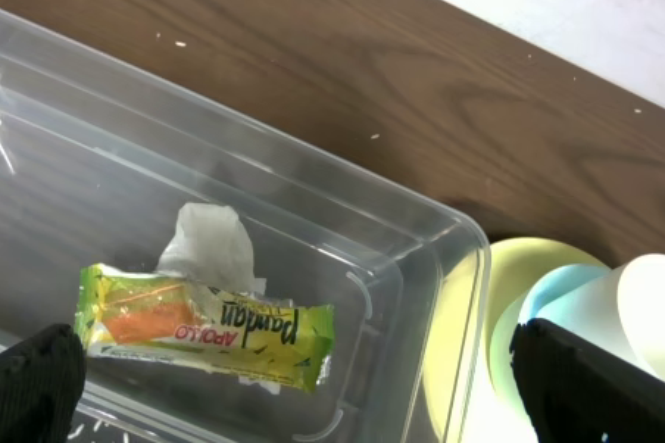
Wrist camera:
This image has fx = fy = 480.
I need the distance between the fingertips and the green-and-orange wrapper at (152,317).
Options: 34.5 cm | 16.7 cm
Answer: 16.7 cm
